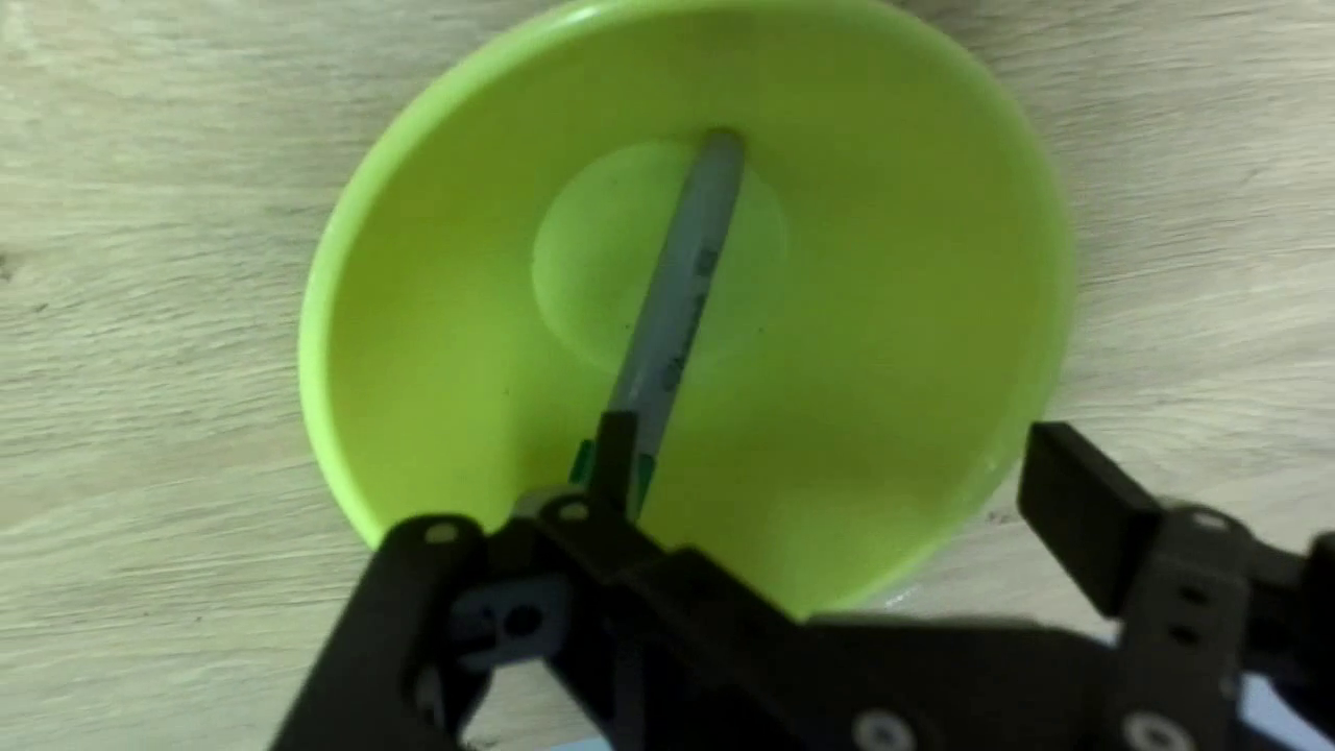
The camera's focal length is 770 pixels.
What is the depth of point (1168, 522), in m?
0.121
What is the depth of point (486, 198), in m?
0.180
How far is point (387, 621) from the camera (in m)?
0.092
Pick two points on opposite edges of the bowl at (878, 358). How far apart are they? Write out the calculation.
Actual size ≈ 15.5 cm
Edge pixels: (328, 223), (1063, 346)
Size in pixels = sqrt((1063 - 328)^2 + (346 - 223)^2) = 745 px
